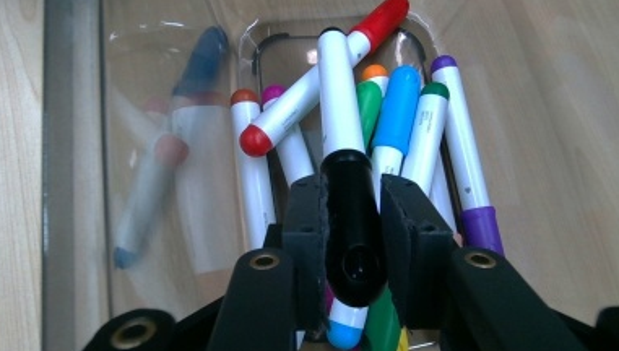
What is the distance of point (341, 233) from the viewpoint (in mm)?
87

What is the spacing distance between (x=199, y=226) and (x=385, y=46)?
0.493 ft

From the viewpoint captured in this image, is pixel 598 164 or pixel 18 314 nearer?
pixel 18 314

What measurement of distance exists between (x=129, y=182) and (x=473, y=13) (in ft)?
0.754

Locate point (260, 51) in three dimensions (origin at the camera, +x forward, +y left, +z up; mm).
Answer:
(209, 28, 73)

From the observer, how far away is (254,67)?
8.12 inches

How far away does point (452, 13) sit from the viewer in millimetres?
222

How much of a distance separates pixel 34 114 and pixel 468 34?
0.835ft

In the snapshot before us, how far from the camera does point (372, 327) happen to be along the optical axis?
146 mm

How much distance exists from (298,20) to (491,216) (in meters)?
0.157

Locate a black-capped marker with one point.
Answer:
(343, 138)

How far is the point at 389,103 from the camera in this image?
0.174 meters

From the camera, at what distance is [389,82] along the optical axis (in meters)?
0.182

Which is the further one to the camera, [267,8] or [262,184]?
[267,8]

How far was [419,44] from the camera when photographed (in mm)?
215

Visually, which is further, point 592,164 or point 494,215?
point 592,164

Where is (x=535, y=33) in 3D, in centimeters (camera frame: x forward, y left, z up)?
(22.3, -14.7, 9.2)

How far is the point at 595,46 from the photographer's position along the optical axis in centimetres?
22.4
